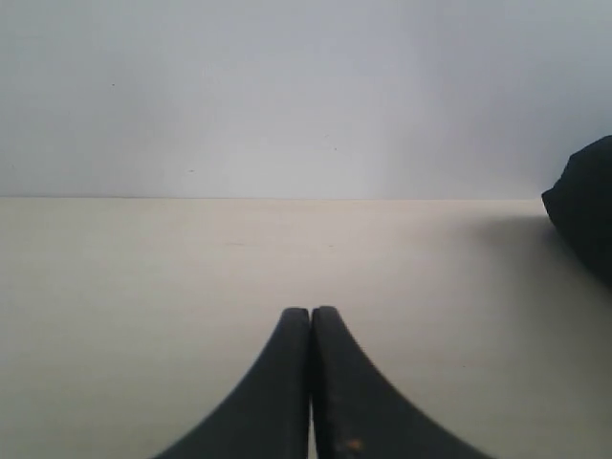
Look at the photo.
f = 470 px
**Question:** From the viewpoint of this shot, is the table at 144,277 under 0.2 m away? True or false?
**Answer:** false

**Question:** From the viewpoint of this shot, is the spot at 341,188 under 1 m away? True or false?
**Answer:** true

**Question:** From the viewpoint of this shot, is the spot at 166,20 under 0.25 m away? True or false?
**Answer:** false

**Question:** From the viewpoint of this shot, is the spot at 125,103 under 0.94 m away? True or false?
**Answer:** true

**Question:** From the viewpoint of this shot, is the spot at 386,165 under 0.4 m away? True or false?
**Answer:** false

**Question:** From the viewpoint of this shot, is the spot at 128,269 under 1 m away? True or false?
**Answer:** true

